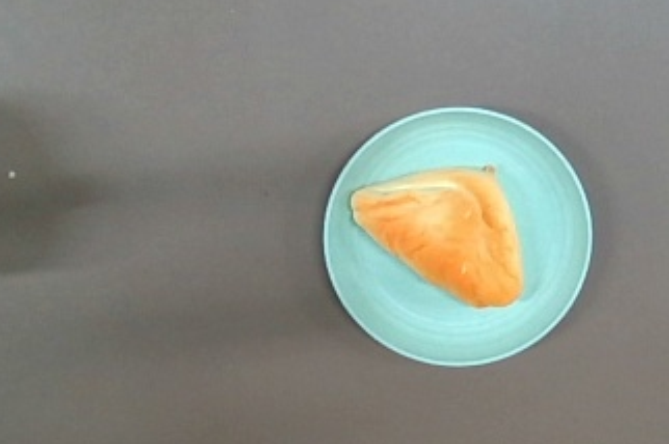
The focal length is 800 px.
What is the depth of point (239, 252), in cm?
61.9
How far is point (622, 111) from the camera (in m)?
0.594
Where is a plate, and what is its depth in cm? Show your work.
Location: (410, 316)
Edges: (325, 237), (591, 237)
Apparent size = 591 - 325 = 266 px
Actual size ≈ 19.9 cm
Depth = focal length · actual size / apparent size = 800 · 19.9 / 266 = 59.8 cm
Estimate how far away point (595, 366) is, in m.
0.642
